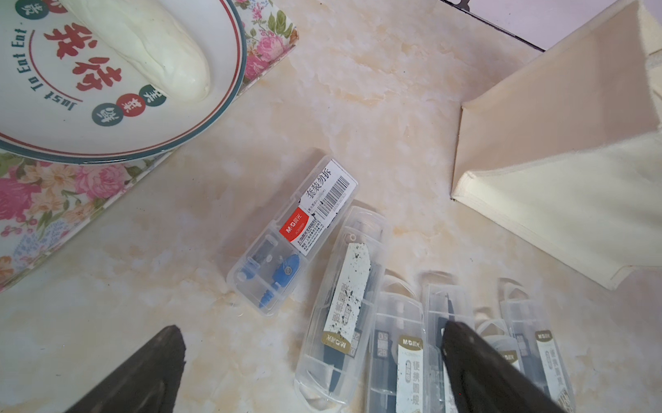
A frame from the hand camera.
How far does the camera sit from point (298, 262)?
around 202 mm
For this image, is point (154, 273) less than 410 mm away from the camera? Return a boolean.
true
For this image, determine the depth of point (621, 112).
around 191 mm
